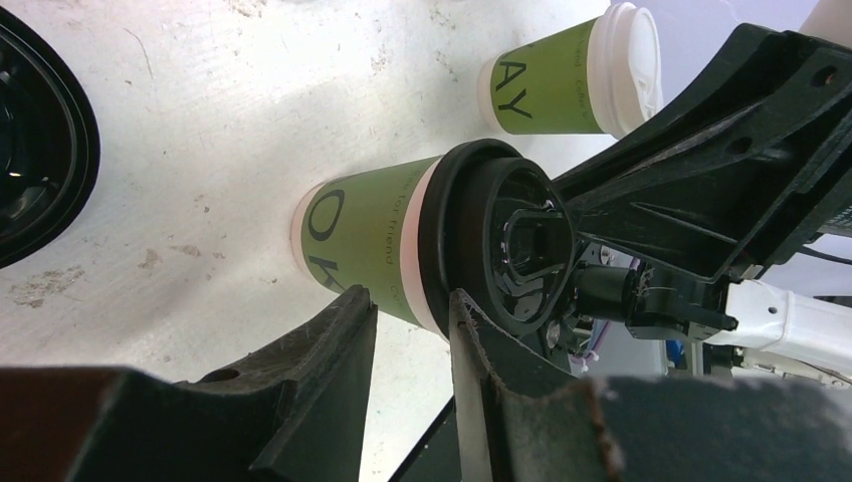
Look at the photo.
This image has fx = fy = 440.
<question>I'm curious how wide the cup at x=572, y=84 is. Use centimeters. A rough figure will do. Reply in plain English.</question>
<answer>Close to 8 cm.</answer>
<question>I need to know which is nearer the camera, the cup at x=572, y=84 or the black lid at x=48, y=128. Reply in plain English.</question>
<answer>The black lid is nearer.</answer>
